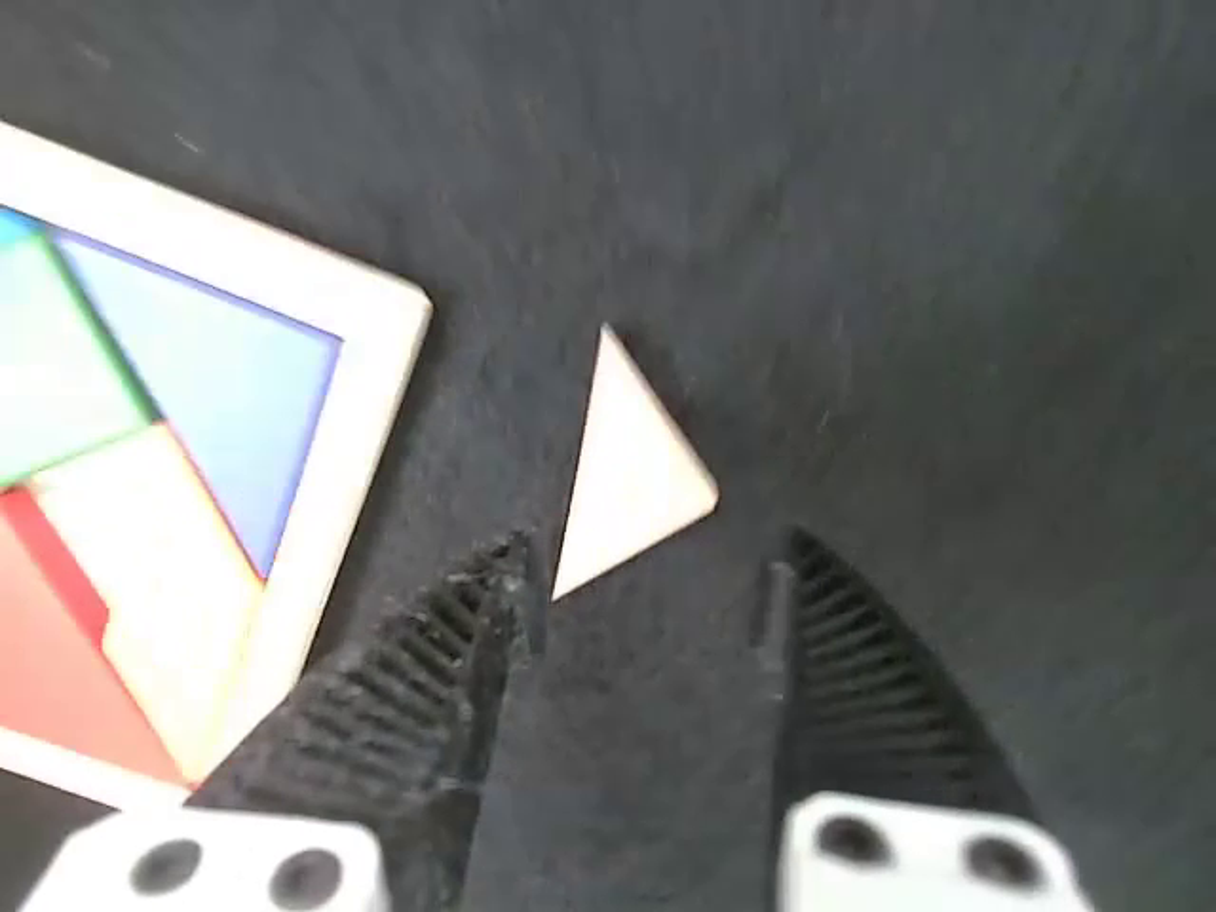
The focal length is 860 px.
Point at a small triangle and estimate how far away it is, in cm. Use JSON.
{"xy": [631, 466], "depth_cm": 15.7}
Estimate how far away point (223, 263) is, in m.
0.142
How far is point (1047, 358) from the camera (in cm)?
15.1
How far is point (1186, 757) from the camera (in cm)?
18.0
